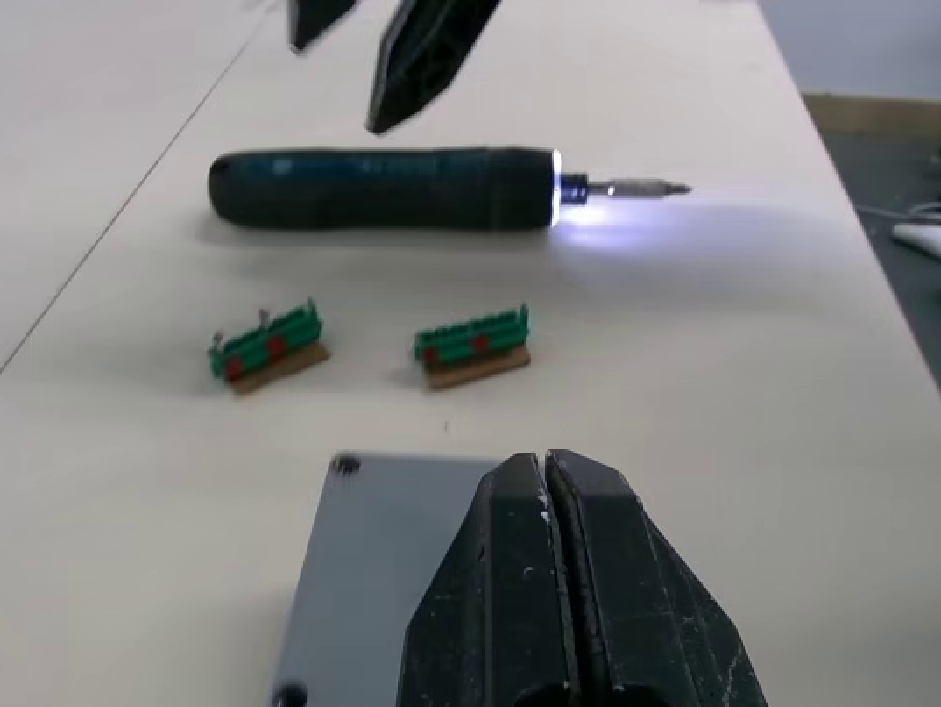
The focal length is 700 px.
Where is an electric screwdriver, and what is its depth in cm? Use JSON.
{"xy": [484, 188], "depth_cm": 33.3}
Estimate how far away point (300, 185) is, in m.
0.341
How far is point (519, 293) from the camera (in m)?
0.331
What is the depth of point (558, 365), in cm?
29.8
